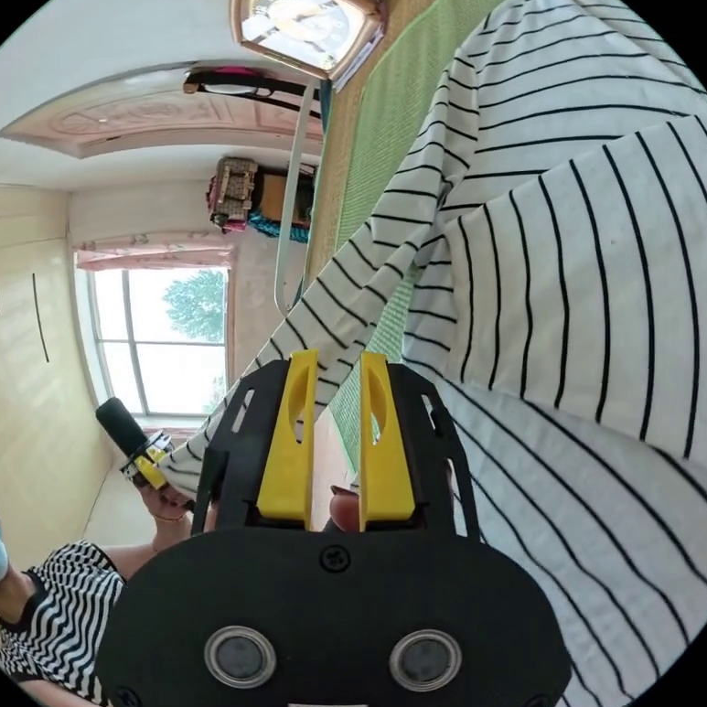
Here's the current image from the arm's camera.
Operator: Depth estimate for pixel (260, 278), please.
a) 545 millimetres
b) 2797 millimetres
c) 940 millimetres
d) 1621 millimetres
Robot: b
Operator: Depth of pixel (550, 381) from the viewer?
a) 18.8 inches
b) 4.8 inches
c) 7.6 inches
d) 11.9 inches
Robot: b
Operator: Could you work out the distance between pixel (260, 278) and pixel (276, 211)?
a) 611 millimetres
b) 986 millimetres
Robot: b
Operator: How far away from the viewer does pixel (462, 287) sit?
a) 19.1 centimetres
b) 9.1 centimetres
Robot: a
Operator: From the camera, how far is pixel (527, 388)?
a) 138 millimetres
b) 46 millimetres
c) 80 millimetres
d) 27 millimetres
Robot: a
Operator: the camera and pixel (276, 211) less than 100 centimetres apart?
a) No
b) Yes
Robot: a
